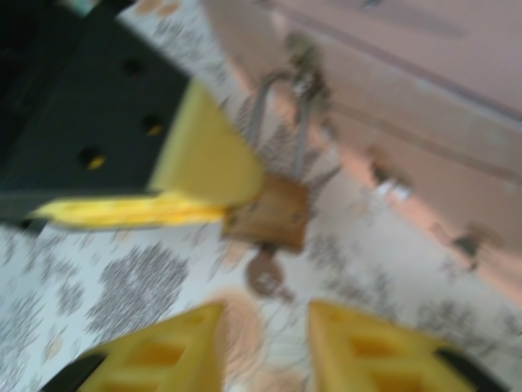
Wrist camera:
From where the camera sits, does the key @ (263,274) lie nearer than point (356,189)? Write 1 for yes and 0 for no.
1
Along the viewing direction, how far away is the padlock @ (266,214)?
4.3 inches
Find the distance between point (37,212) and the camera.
3.4 inches
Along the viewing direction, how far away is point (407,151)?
4.4 inches
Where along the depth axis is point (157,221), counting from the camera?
4.5 inches
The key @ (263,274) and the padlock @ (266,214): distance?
0.8 inches
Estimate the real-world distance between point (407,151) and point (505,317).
3.1 inches
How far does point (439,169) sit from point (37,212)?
4.8 inches
